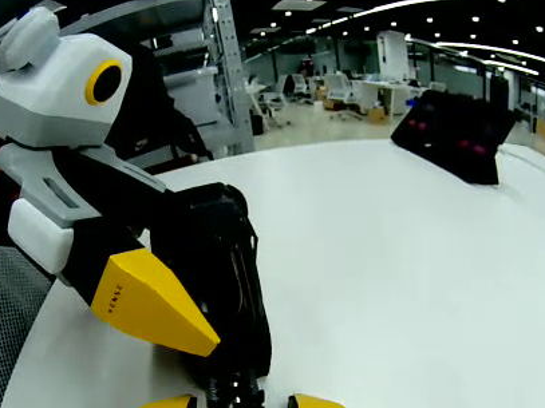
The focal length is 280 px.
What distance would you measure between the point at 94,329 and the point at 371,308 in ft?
0.64

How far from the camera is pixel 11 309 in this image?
0.17 m

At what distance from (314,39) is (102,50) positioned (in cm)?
611.5

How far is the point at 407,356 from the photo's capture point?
5.15 inches

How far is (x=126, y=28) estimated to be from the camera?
2.822 feet

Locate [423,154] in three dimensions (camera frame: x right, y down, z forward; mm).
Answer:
(250, -91, 420)

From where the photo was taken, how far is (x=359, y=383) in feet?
0.40

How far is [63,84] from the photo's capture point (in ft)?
0.29

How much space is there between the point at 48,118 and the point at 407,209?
302mm

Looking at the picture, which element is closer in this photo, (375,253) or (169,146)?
(375,253)

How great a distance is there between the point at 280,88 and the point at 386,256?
509.4cm

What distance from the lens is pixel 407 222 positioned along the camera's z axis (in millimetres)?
253

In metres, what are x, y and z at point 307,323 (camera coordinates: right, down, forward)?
(0.022, 0.071, 0.160)

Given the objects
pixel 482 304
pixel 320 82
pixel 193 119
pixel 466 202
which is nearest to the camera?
pixel 482 304

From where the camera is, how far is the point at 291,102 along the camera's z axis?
4.82 metres

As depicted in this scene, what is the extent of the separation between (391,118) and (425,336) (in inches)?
149.76

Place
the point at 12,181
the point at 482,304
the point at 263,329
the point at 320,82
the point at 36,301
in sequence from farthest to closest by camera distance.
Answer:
1. the point at 320,82
2. the point at 36,301
3. the point at 482,304
4. the point at 263,329
5. the point at 12,181

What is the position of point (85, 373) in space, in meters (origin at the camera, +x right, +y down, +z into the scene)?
(-0.116, 0.102, 0.124)

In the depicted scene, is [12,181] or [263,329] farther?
[263,329]

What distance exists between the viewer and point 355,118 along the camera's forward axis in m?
3.71

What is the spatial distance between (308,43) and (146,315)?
612.7 cm

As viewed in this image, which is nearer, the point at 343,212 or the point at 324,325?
the point at 324,325

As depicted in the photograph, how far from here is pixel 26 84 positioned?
0.263ft
